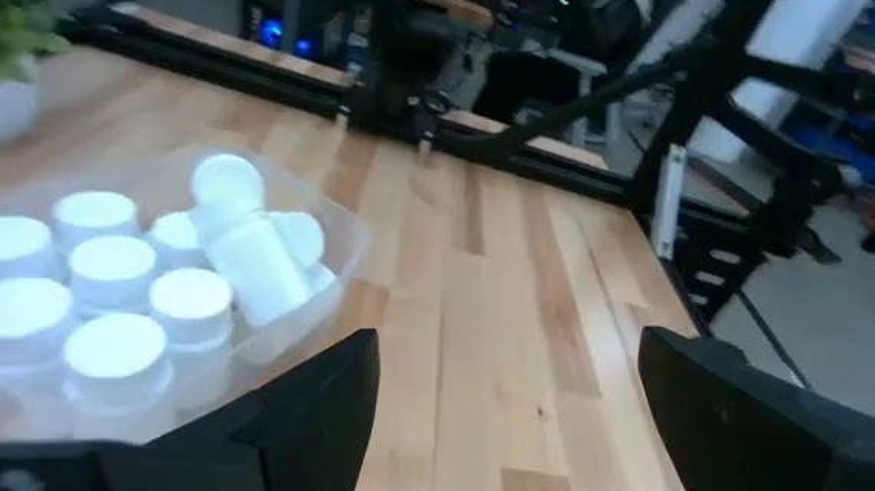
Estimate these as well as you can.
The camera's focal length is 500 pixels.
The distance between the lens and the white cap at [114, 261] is 9.4 in.
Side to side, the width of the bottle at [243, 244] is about 1.5 in.
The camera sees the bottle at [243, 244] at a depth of 10.2 in.
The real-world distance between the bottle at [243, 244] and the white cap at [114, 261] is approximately 2.3 in.
